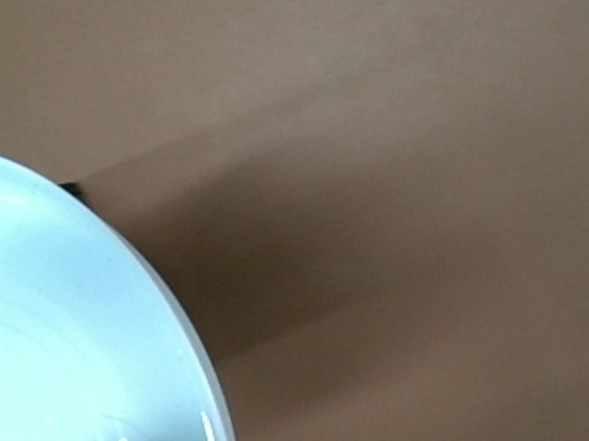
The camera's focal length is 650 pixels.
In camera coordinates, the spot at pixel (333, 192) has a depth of 52.0 cm.
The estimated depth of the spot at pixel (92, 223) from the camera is 16.7 cm.
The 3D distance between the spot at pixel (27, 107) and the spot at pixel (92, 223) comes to 40.9 cm.
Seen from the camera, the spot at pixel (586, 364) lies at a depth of 52.5 cm.
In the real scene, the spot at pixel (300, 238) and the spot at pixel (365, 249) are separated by 5.4 cm, point to point.
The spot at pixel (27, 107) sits 53.1 cm from the camera.
